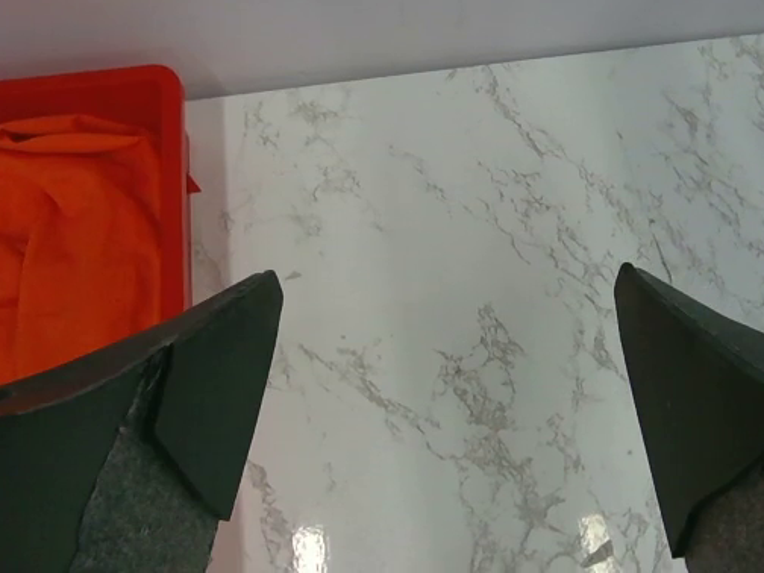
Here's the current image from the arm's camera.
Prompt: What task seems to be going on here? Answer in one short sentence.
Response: The gripper seems to be moving cloth into or out of a container on the table.

Prompt: How far should the hand move laterally to line up with the orange-red shirt at (49, 240) in centimeters?
Response: 27.9 centimetres left.

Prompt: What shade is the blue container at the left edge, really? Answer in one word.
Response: Red

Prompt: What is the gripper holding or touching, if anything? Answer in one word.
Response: Nothing

